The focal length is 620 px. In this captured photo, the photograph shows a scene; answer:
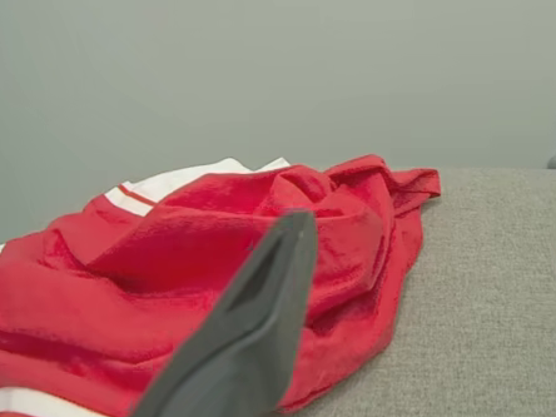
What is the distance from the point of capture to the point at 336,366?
0.26 metres

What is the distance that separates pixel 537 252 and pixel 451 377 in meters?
0.11

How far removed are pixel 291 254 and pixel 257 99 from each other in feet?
2.28

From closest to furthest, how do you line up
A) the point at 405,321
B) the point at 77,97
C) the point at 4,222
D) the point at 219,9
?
the point at 405,321, the point at 219,9, the point at 77,97, the point at 4,222

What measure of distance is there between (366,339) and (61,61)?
0.65m

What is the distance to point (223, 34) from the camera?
0.74 meters

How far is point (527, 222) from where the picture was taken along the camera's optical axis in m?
0.36

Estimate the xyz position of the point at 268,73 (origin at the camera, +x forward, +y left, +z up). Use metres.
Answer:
(0.753, 0.008, 0.163)

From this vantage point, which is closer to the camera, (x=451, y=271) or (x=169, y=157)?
(x=451, y=271)

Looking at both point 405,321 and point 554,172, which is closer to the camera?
point 405,321

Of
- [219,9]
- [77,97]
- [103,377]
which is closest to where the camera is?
[103,377]

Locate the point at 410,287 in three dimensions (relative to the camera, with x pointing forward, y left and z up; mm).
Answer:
(315, -69, -41)

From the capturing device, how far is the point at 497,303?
11.58 inches

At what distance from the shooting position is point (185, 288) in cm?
32.0

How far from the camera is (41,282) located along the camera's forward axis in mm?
315

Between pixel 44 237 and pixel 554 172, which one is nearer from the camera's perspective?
pixel 44 237

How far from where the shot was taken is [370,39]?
27.87 inches

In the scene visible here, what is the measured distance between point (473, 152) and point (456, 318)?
0.50m

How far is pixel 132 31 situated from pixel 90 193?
0.779ft

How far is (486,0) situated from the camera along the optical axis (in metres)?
0.66

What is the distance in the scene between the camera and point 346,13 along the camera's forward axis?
0.70 meters

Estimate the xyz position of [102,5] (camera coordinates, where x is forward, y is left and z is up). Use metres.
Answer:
(0.757, 0.197, 0.234)

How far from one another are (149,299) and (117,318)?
0.098ft
